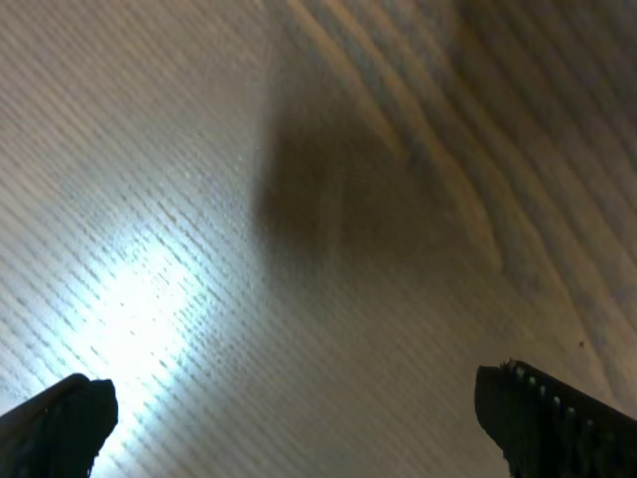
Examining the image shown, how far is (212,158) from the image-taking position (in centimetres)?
16.5

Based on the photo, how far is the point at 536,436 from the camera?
0.264ft

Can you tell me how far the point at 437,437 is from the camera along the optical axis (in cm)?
19.2

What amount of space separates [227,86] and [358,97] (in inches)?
1.96

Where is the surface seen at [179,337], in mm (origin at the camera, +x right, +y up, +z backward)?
(-58, -41, -176)

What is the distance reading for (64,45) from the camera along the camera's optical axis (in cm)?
15.4

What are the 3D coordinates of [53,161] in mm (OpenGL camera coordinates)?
(-103, 30, -161)

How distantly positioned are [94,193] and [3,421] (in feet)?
0.382

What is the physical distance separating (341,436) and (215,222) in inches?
4.24

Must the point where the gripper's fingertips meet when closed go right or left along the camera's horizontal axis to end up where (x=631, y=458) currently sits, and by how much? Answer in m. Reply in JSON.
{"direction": "right", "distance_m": 0.048}

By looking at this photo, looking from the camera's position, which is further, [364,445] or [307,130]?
[364,445]

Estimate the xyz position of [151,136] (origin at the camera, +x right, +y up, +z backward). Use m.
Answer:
(-0.064, 0.040, -0.162)

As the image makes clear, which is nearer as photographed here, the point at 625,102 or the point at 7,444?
the point at 7,444

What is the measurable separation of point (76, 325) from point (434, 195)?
0.156m

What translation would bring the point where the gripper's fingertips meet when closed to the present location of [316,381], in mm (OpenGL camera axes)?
(5, -27, -89)

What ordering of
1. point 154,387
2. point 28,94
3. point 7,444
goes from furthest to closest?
point 154,387 > point 28,94 > point 7,444

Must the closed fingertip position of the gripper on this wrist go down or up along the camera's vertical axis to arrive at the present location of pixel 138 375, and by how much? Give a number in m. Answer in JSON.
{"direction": "down", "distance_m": 0.024}

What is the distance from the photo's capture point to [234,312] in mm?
176

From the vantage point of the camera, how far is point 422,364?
0.608 feet

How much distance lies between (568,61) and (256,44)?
118 mm

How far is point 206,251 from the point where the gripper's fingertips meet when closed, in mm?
90

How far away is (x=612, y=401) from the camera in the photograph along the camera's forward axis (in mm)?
194

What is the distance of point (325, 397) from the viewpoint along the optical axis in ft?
0.607

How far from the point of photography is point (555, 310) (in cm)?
18.5

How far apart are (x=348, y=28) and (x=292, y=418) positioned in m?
0.159

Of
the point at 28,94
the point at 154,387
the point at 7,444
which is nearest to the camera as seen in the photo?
the point at 7,444
